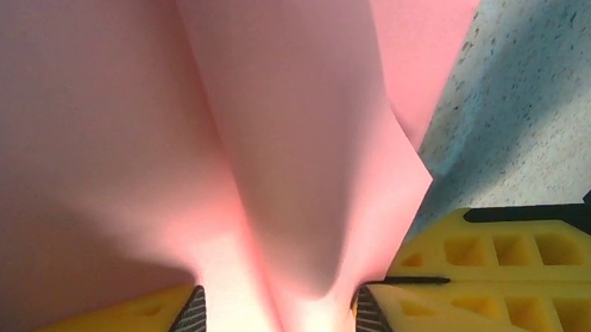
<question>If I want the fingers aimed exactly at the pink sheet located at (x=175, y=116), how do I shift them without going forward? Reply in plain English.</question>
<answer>15 mm to the left and 45 mm up, then it's aligned.</answer>
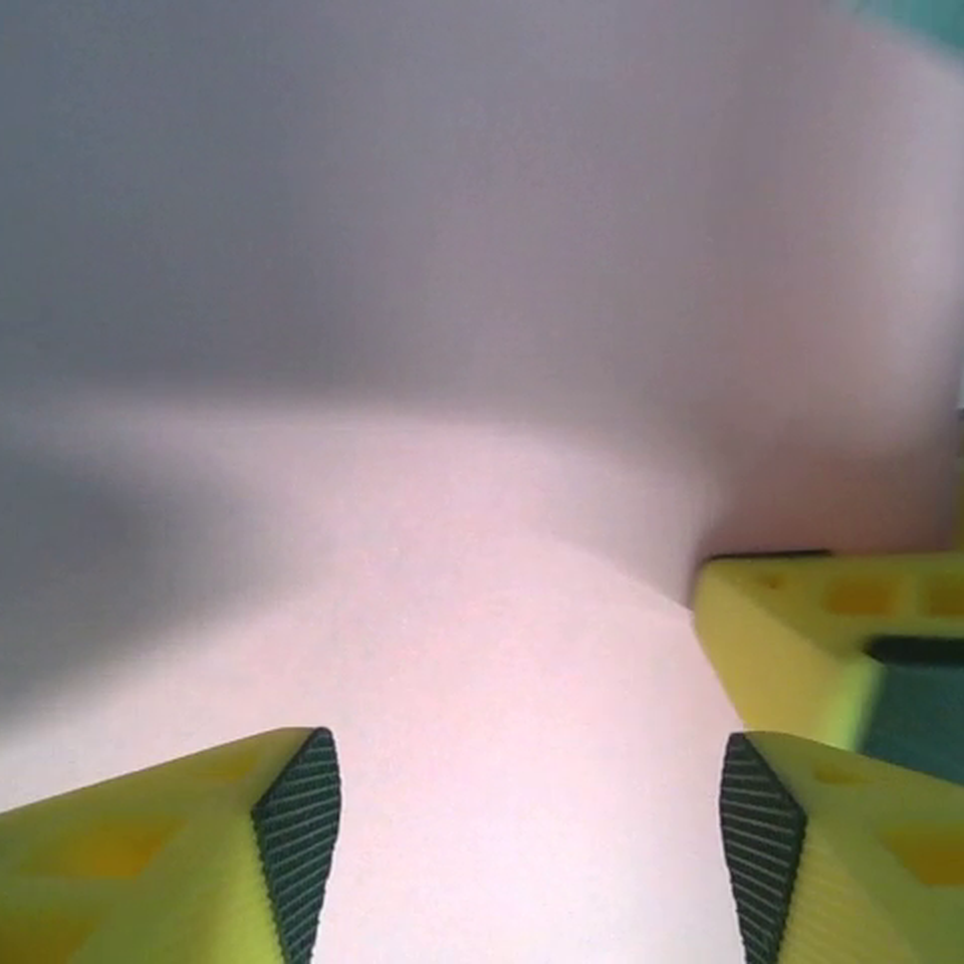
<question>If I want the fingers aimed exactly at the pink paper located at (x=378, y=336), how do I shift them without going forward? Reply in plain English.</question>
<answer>21 mm to the left and 42 mm up, then it's aligned.</answer>
